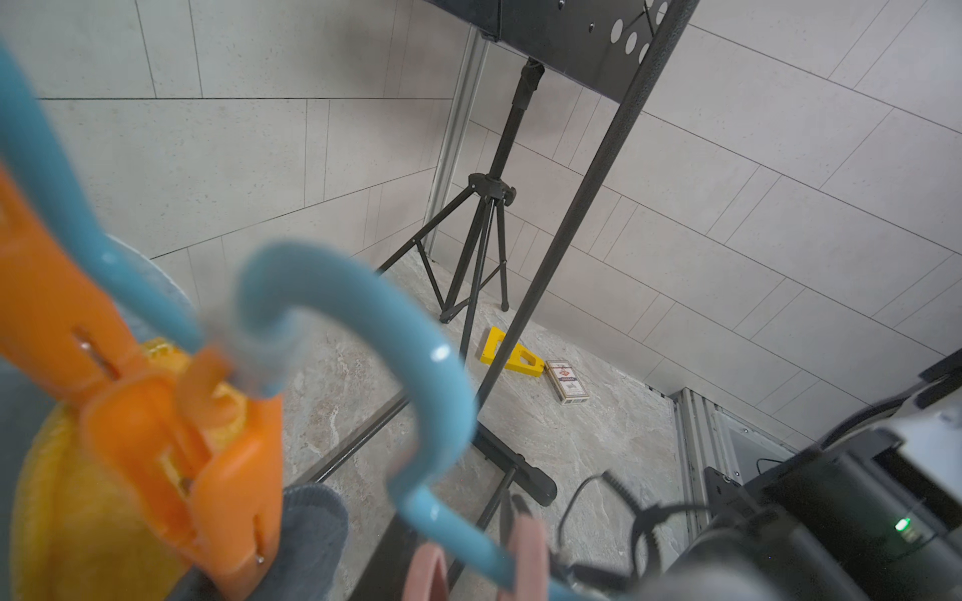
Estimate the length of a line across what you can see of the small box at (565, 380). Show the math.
Real size ≈ 8.9 cm
Edge pixels: (556, 360), (576, 403)
Apparent size = √((576 - 556)² + (403 - 360)²) = 47 px
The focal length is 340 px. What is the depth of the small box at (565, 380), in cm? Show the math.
Depth = focal length · real size / apparent size = 340 · 8.9 / 47 = 64.4 cm
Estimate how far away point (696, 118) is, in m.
0.58
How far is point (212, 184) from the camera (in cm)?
34.0
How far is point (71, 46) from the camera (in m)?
0.22
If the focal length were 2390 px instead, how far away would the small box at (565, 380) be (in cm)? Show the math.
Depth = focal length · real size / apparent size = 2390 · 8.9 / 47 = 452.6 cm
